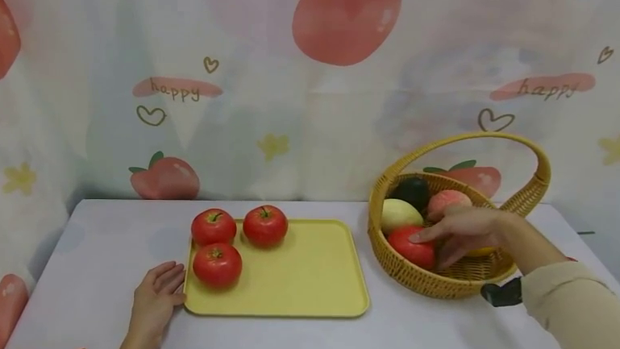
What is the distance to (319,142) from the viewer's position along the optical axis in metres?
0.748

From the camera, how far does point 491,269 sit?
75.6 cm

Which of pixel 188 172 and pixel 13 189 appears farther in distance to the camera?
pixel 188 172

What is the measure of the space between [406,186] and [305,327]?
347 millimetres

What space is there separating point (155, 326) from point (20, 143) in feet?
1.386

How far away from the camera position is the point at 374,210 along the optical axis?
693mm

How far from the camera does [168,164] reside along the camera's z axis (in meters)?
0.773

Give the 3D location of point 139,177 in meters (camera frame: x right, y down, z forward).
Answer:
(-0.356, 0.006, 0.767)

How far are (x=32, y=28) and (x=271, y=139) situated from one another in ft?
1.458

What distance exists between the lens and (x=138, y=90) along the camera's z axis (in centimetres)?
63.6

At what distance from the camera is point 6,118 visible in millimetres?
556

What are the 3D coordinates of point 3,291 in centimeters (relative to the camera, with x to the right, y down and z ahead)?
(-47.6, 20.6, 52.6)

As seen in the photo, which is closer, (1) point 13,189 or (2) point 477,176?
(1) point 13,189

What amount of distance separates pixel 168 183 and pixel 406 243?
0.476 m

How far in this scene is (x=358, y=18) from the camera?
1.957 ft

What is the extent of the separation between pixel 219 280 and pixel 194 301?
7.5 cm

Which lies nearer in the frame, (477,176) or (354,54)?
(354,54)

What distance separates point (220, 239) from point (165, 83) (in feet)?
1.055

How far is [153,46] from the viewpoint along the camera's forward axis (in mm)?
573

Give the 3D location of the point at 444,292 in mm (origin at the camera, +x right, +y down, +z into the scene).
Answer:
(207, 210, 685)

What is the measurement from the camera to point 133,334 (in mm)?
492
